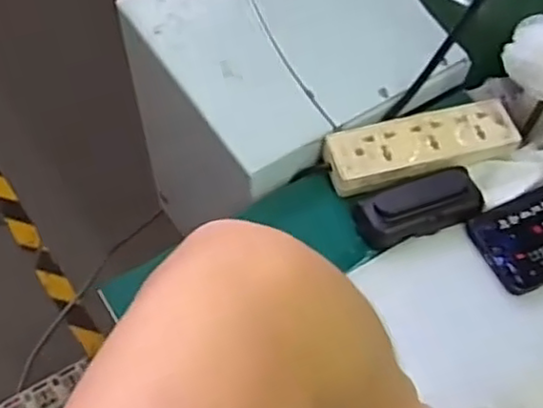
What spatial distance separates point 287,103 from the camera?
0.630m

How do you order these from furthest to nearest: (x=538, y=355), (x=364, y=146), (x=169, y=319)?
(x=364, y=146), (x=538, y=355), (x=169, y=319)

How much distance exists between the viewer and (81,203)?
1.670 metres

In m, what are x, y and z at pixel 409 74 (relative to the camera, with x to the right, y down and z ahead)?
(0.124, -0.116, 0.630)

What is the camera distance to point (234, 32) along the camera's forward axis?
0.670m

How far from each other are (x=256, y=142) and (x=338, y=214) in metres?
0.097

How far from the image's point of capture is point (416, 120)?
627 millimetres

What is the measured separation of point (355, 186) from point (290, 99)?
0.103 metres

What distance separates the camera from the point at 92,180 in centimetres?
166.5

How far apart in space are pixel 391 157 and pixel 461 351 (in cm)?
18.0

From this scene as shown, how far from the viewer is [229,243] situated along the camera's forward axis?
26.5cm

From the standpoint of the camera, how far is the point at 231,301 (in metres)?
0.237

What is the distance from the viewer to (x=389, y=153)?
0.604 meters

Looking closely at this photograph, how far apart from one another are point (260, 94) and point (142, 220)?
3.515 ft

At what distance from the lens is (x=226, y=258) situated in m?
0.253

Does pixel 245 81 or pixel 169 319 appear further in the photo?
pixel 245 81

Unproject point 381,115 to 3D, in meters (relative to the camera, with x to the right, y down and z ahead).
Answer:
(0.101, -0.081, 0.639)

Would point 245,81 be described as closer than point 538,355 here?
No

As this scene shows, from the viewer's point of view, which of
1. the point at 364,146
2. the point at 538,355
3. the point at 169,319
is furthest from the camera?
the point at 364,146

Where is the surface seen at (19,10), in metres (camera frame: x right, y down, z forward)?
(-0.872, -0.664, 2.366)

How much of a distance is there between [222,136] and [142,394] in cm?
42.2

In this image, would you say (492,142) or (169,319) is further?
(492,142)

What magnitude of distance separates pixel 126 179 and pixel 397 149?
1.149 meters
